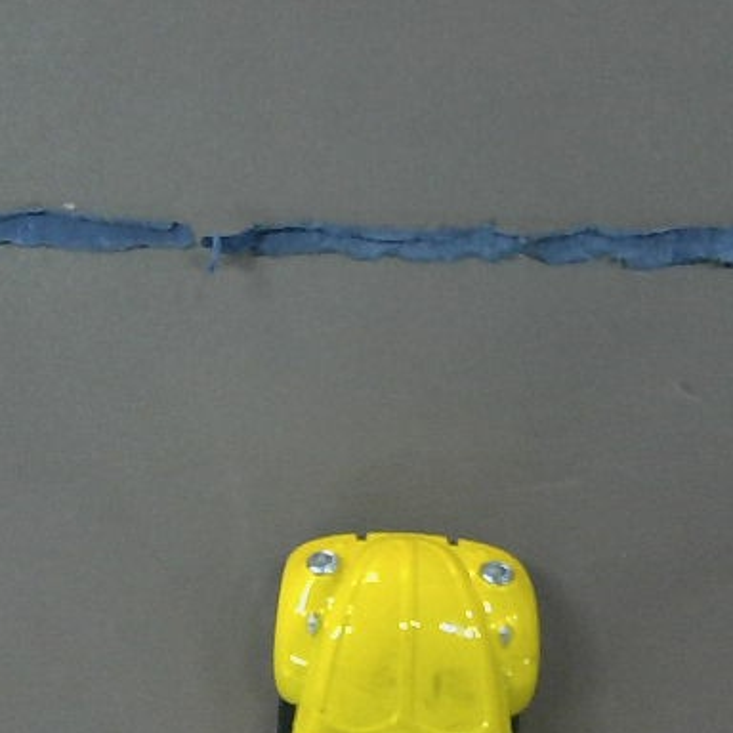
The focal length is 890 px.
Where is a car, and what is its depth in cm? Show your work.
Location: (405, 667)
Edges: (275, 689), (537, 689)
Span in the image = 537 - 275 = 262 px
Actual span ≈ 4.4 cm
Depth = focal length · actual span / span in the image = 890 · 4.4 / 262 = 14.9 cm
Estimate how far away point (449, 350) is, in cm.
17.9
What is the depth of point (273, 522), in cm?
18.0
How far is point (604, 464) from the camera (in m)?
0.18
